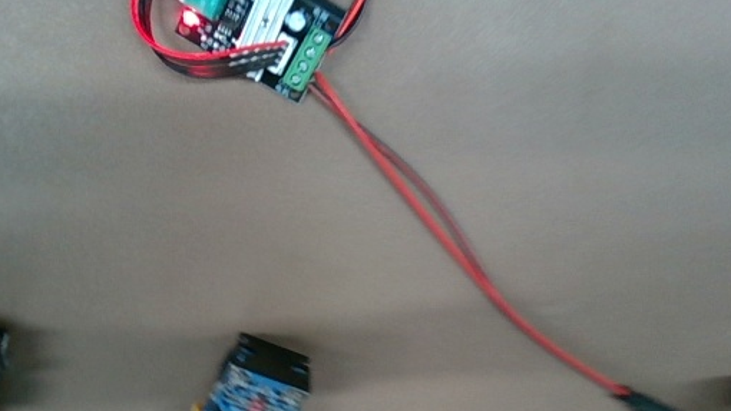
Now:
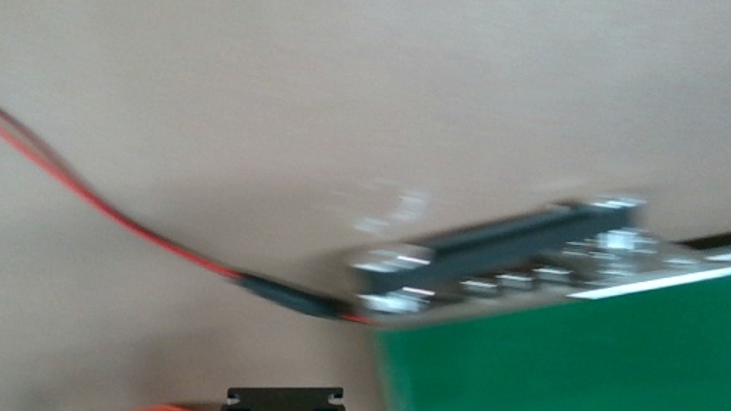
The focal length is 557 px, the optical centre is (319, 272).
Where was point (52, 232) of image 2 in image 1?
[429, 322]
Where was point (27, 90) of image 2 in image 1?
[460, 160]
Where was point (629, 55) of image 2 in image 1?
out of view
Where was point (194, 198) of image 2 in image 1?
[605, 306]
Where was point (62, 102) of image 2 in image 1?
[497, 180]
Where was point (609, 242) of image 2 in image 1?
out of view
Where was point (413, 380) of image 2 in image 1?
out of view
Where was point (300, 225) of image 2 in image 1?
[706, 348]
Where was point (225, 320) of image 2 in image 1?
out of view
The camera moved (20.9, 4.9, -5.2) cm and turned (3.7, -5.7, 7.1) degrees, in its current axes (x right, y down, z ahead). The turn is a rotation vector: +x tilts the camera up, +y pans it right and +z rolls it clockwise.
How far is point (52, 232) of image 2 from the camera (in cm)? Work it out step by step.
Same point in image 1: (429, 322)
Lens distortion: small
Corrected for the turn = (429, 322) rotated by (-3.7, 5.7, -7.1) degrees = (497, 342)
Disparity in x = 497 - 52 = 445 px
Pixels from centre = 497 - 319 = 178 px
Depth = (focal length * move right - pixels from centre * move ahead) / disparity = (557 * 20.9 - 178 * (-5.2)) / 445 = (11641.3 - (-925.6)) / 445 = 12566.9 / 445 = 28.2 cm
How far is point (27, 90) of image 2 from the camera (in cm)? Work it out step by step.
Same point in image 1: (460, 160)
Lens distortion: small
Corrected for the turn = (460, 160) rotated by (-3.7, 5.7, -7.1) degrees = (505, 174)
Disparity in x = 505 - 27 = 478 px
Pixels from centre = 505 - 319 = 186 px
Depth = (focal length * move right - pixels from centre * move ahead) / disparity = (557 * 20.9 - 186 * (-5.2)) / 478 = (11641.3 - (-967.2)) / 478 = 12608.5 / 478 = 26.4 cm
